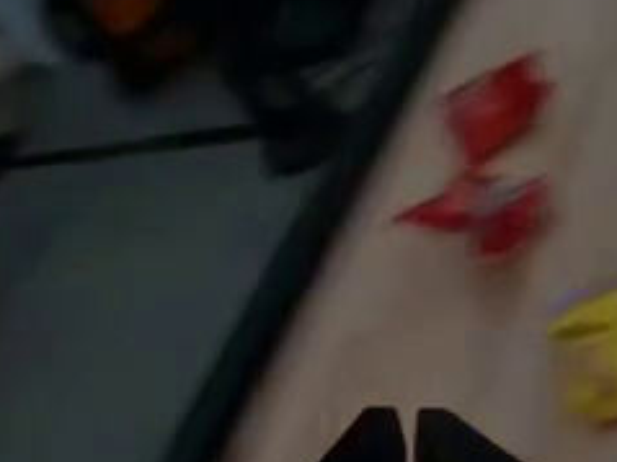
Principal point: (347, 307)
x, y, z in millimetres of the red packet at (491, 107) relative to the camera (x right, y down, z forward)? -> (81, -112, 465)
